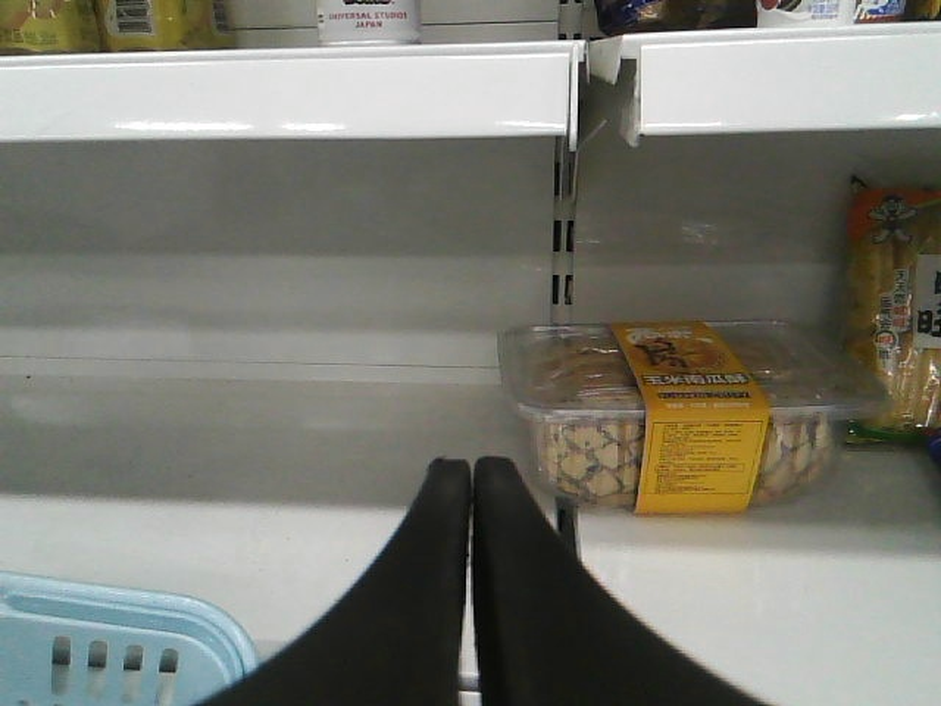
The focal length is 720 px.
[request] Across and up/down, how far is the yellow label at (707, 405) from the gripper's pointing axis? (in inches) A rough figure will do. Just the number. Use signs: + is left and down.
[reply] [-6, 5]
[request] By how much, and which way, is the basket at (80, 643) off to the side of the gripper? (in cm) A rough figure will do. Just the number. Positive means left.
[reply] 19
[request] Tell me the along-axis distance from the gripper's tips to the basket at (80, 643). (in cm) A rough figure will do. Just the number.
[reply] 17
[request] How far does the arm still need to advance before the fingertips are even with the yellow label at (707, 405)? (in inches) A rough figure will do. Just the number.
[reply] 11
